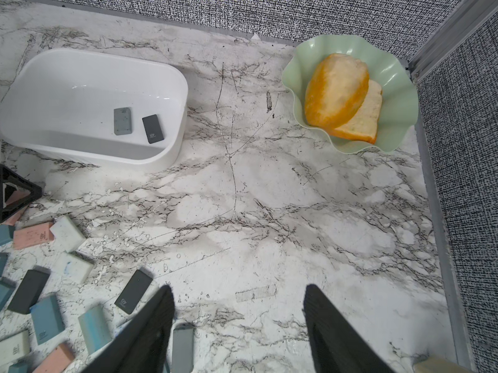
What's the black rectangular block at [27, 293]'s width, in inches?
1.1
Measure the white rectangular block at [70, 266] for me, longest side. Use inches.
1.8
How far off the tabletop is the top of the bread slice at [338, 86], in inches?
3.6
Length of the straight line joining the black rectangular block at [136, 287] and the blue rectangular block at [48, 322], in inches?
4.2
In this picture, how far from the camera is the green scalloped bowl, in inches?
14.0
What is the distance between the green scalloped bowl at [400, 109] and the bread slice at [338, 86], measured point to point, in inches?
5.0
